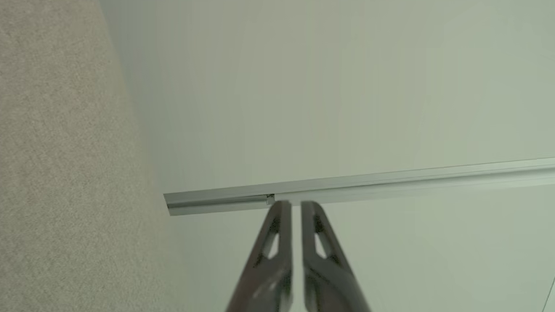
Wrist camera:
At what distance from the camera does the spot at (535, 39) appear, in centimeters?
The camera is separated from the spot at (535, 39) by 65.4 cm.
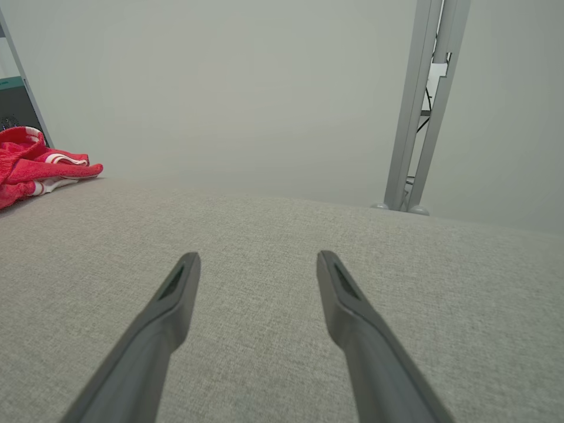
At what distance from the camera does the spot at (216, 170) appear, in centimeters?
The camera is separated from the spot at (216, 170) by 70.8 cm.
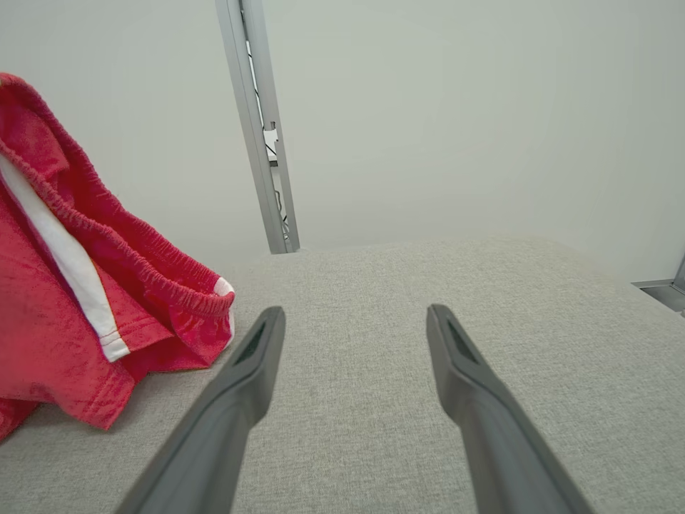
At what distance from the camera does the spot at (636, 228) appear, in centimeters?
The camera is separated from the spot at (636, 228) by 80.2 cm.
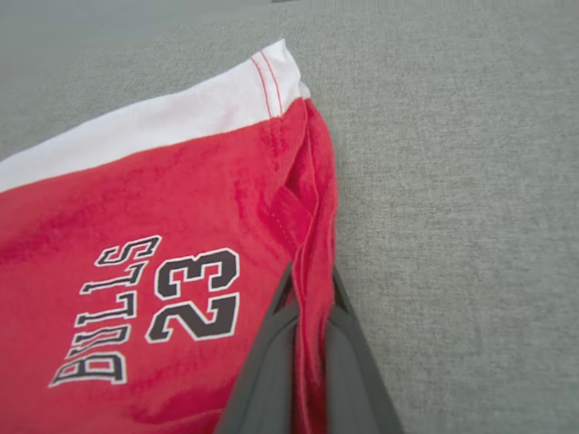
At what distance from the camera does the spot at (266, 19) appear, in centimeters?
The camera is separated from the spot at (266, 19) by 21.2 cm.
